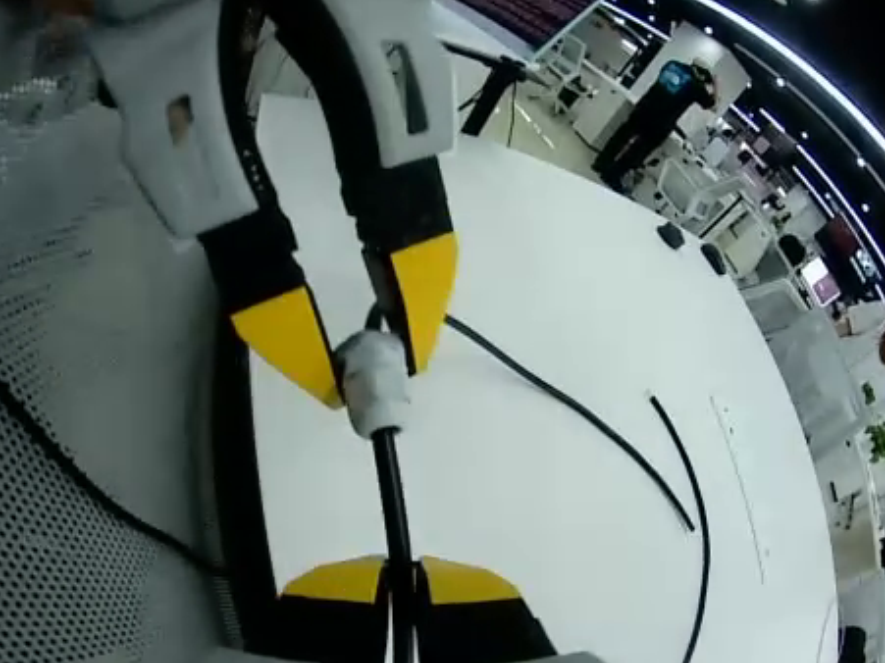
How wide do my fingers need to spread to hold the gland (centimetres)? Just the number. 1.9
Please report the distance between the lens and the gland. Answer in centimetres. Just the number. 11.3
